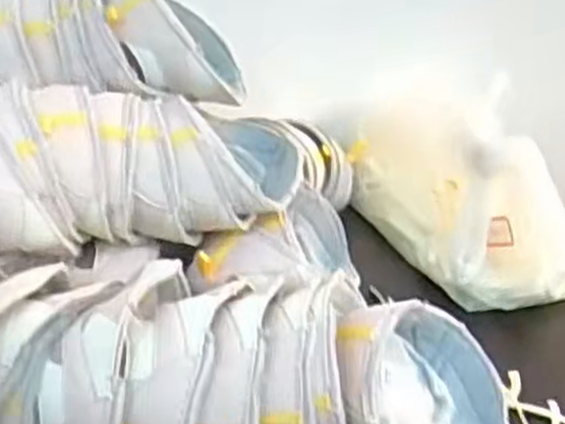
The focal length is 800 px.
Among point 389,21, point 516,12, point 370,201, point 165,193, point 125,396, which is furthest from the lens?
point 516,12

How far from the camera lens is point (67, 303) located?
0.442 m

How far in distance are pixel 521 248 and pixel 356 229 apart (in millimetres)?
176

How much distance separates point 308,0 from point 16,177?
53.9 centimetres

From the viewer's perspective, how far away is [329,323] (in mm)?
460

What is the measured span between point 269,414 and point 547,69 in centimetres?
111.3

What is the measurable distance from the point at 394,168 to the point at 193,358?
43.1 cm

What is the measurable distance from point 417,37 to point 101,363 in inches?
24.12

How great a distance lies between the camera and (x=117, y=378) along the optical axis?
1.363 ft

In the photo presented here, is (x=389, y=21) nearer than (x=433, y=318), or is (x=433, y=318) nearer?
(x=433, y=318)

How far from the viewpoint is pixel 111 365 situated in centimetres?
41.5

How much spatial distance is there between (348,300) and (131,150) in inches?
6.99

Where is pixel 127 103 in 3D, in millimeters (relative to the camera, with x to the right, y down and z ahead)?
(-102, -71, 530)

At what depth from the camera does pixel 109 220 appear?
0.506 meters

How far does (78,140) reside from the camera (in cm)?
49.1

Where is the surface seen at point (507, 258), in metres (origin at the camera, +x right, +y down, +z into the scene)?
(0.186, 0.038, 0.658)

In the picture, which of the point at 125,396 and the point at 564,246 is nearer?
the point at 125,396

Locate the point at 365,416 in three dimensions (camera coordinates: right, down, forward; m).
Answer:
(0.047, 0.116, 0.454)

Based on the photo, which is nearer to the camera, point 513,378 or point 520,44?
point 513,378

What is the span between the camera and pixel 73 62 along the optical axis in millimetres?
551

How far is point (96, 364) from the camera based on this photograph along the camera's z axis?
1.359ft

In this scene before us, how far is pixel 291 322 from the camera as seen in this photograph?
453mm

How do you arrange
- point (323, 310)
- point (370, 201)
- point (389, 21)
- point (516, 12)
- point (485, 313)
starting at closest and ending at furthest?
point (323, 310) → point (485, 313) → point (370, 201) → point (389, 21) → point (516, 12)
